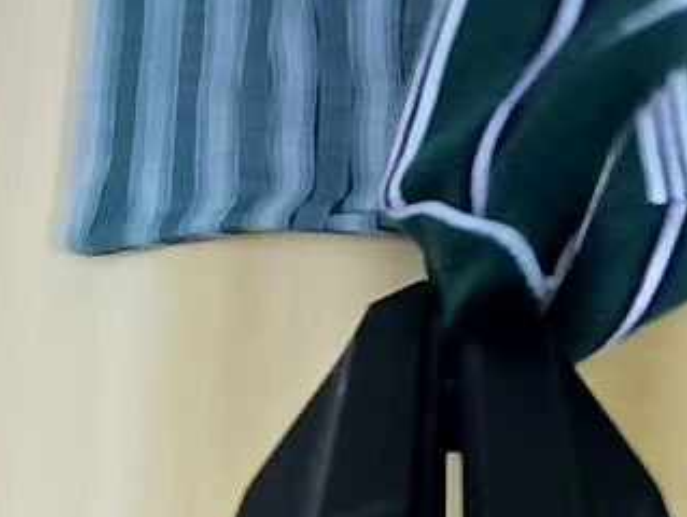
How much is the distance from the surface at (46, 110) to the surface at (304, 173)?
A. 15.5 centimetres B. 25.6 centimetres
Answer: A.
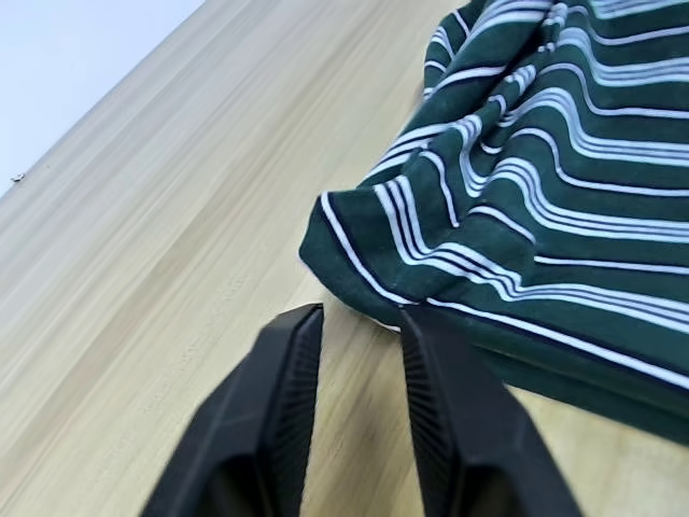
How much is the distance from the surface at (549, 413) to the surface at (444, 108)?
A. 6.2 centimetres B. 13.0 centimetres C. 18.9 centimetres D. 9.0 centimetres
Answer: B.
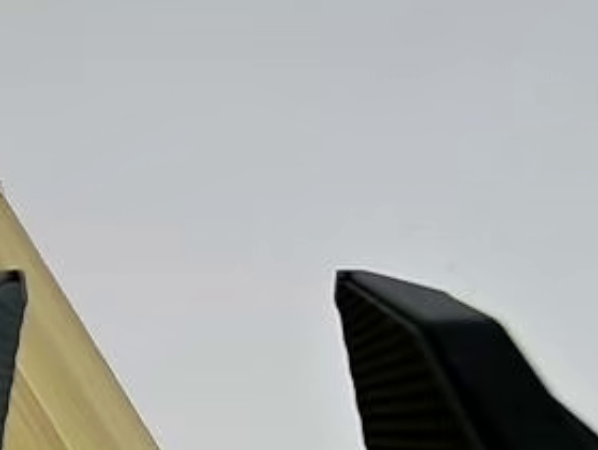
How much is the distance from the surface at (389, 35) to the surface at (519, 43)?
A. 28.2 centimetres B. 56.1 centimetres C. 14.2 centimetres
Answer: C.
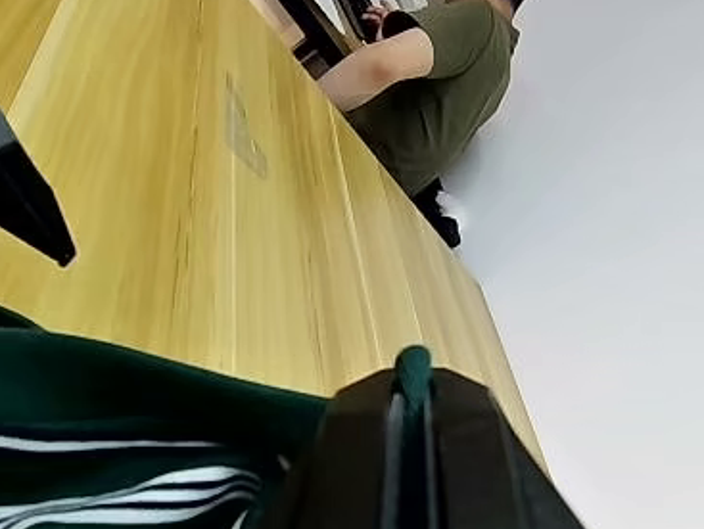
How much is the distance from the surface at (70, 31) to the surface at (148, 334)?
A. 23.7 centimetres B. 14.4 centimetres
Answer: A.
